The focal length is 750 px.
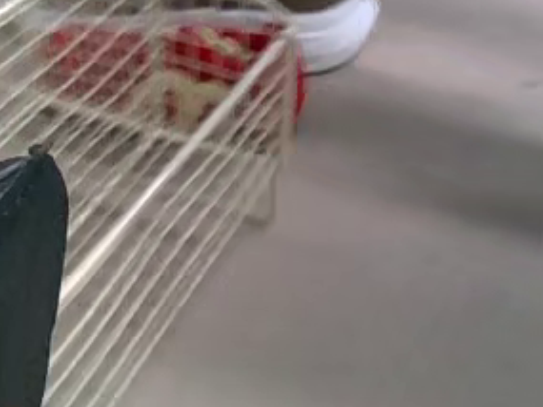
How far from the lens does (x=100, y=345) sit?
0.298 metres

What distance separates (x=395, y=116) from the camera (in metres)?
0.419

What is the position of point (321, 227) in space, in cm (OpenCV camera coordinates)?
(2.3, 1.0, 35.5)

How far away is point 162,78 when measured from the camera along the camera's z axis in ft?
1.220

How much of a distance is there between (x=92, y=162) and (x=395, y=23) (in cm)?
22.9

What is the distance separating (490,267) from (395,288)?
0.045 metres

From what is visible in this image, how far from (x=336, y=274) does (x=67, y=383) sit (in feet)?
0.394

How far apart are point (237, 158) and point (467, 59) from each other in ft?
0.643

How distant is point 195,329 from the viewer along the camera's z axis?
0.310 metres

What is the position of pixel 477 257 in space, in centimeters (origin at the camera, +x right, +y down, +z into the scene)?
(9.2, 2.3, 34.2)

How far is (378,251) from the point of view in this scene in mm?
344

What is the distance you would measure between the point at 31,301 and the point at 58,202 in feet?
0.053

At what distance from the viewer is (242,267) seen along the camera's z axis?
0.336 meters

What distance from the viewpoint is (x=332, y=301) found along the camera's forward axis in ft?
1.057

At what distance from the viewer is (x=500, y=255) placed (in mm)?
343

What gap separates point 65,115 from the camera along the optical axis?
1.316 ft

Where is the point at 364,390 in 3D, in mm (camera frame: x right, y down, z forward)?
(35, 69, 290)
